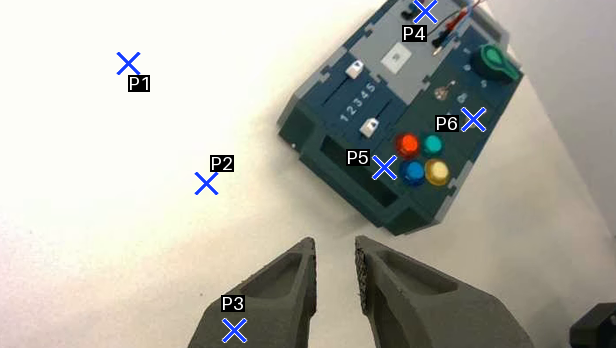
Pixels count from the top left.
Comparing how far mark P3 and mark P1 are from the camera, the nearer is mark P3.
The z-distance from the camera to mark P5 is 16.8 inches.
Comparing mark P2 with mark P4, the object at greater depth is mark P4.
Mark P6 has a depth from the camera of 19.5 inches.
